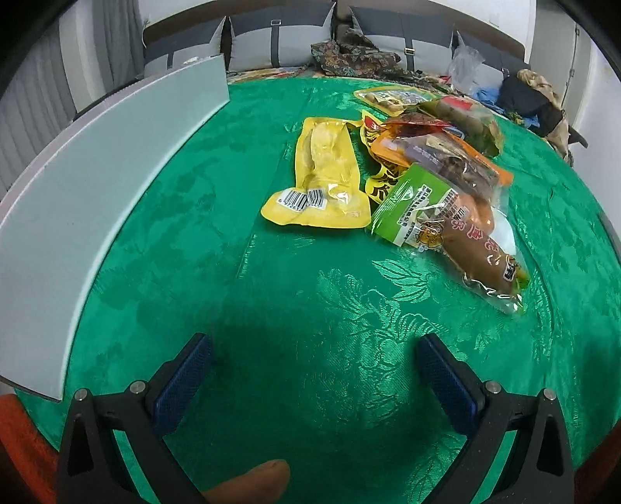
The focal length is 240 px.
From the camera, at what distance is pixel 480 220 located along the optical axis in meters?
0.14

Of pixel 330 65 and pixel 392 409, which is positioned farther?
pixel 330 65

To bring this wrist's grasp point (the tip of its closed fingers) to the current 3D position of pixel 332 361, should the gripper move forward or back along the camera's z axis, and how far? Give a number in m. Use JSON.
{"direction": "back", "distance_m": 0.023}

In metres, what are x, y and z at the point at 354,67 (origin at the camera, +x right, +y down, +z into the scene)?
(0.165, -0.801, 0.704)

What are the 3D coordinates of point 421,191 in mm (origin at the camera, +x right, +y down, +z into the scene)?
(72, -50, 141)

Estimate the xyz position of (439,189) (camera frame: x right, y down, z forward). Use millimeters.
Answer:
(85, -52, 138)

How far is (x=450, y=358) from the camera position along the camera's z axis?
0.266 ft

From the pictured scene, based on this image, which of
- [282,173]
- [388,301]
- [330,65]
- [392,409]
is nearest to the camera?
[392,409]

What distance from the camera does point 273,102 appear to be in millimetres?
315

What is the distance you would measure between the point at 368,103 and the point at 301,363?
0.36 meters

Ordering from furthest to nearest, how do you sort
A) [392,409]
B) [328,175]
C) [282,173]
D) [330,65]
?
1. [330,65]
2. [282,173]
3. [328,175]
4. [392,409]

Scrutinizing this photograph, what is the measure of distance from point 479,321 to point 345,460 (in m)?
0.11

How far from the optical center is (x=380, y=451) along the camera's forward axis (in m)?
0.08

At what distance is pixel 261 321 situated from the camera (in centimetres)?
11.9

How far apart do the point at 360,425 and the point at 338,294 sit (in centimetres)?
6.9

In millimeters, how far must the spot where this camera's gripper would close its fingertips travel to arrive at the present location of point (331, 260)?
41

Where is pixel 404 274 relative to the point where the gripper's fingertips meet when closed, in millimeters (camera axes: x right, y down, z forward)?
(54, -30, 3)

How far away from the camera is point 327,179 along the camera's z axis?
0.15 metres

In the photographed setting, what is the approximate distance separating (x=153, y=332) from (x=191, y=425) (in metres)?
0.06

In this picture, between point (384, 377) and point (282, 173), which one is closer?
point (384, 377)

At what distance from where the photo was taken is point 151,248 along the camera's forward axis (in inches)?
5.84

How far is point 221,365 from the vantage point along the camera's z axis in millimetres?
106

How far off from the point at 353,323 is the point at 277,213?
8.0 centimetres

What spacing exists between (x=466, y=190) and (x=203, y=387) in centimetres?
21.1

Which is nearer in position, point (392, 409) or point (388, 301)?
point (392, 409)

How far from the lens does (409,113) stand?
23.2cm

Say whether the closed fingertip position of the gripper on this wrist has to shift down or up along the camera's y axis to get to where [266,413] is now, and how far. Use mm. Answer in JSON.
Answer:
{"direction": "down", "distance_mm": 32}
